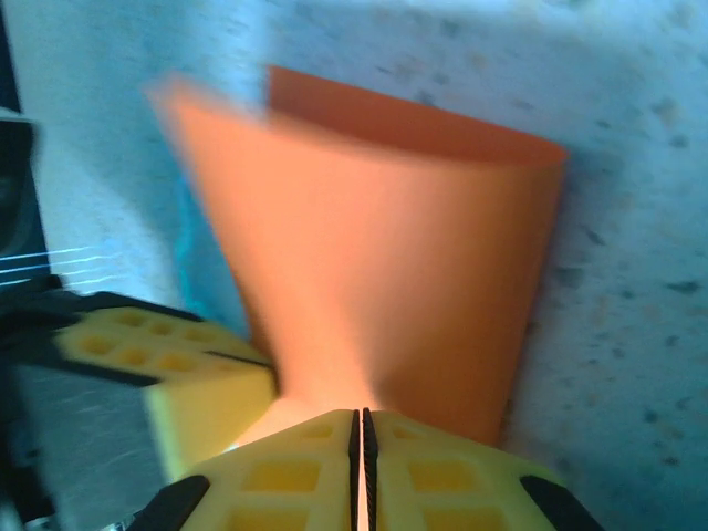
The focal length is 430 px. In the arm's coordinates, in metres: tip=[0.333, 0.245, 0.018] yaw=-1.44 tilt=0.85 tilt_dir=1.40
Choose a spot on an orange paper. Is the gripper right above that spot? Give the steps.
Orange paper: at (382, 224)
Spot straight below the gripper: (388, 416)
Gap right in the picture ~ 0.000 m
Gap up in the picture ~ 0.044 m
Picture right, in the arm's axes = (cos(yaw), sin(yaw)) = (cos(-1.44), sin(-1.44)) = (0.130, -0.991)
Picture up, in the arm's axes = (-sin(yaw), cos(yaw)) = (0.991, 0.130)
Move = gap right * picture right + gap up * picture up = 0.000 * (0.130, -0.991) + 0.044 * (0.991, 0.130) = (0.044, 0.006) m
Target = tip + move = (0.333, 0.245) + (0.044, 0.006) = (0.377, 0.251) m
Length of the move = sqrt(0.044**2 + 0.006**2) = 0.044 m
Lined up (within 0.02 m)? 0.044 >= 0.02, so no
